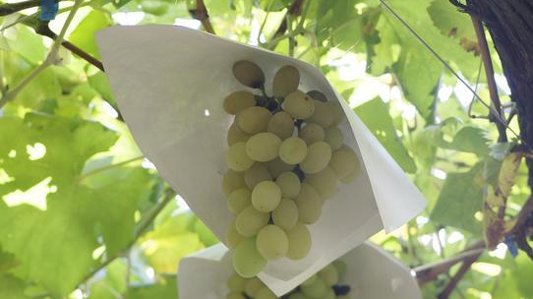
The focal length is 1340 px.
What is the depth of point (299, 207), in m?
1.143
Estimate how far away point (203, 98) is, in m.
1.167
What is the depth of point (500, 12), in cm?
113.3
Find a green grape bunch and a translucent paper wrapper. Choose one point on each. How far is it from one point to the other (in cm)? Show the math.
Green grape bunch: at (279, 165), depth ≈ 114.8 cm
Translucent paper wrapper: at (200, 125), depth ≈ 118.0 cm
Difference across the image ≈ 7.8 cm
Depth difference = 118.0 - 114.8 = 3.2 cm
Total distance = √(difference across the image² + depth difference²) = √(7.8² + 3.2²) = 8.4 cm
